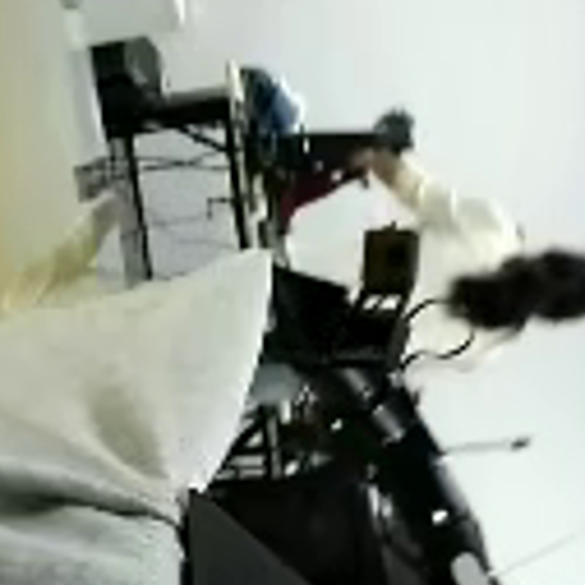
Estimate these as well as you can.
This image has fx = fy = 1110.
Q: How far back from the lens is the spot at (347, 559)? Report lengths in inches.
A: 73.2
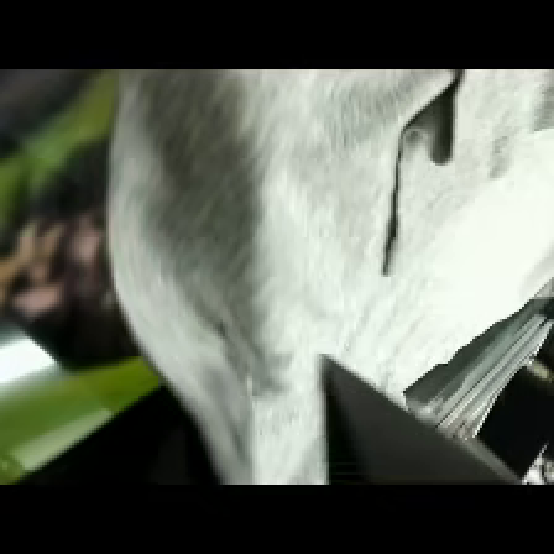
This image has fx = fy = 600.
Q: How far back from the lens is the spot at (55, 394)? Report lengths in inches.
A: 6.2
